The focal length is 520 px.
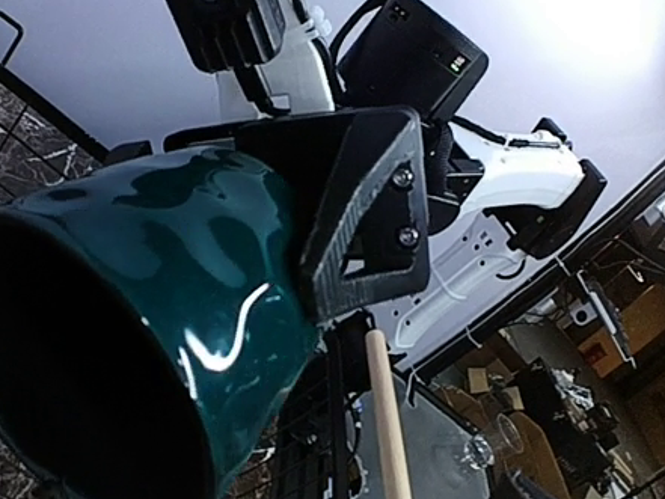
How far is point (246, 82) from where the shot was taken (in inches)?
7.69

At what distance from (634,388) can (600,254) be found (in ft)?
15.75

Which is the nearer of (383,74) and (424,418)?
(383,74)

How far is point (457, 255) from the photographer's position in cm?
56.1

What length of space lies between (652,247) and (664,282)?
11.7 centimetres

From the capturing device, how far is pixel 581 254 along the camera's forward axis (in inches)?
31.90

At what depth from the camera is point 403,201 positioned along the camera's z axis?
173 millimetres

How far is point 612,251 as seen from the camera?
831mm

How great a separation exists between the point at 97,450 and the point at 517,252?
18.91 inches

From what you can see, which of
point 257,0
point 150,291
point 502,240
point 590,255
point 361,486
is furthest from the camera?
point 590,255

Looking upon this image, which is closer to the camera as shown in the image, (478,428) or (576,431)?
(478,428)

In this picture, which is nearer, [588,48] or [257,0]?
[257,0]

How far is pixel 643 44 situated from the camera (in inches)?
25.66

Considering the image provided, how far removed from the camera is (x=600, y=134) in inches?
28.51

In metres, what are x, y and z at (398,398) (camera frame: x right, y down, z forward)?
(0.119, 0.259, 0.876)

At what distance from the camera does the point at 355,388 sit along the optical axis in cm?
62.2

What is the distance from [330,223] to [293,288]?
0.02 metres

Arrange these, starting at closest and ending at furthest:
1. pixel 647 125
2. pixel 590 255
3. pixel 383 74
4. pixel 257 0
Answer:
pixel 257 0 → pixel 383 74 → pixel 647 125 → pixel 590 255

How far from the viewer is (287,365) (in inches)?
4.62

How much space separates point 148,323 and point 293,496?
516 millimetres

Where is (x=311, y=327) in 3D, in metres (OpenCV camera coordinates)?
(-0.005, 0.020, 0.131)

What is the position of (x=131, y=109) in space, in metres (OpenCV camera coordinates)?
(-0.295, -0.209, 0.710)

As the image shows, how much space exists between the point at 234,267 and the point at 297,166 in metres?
0.09
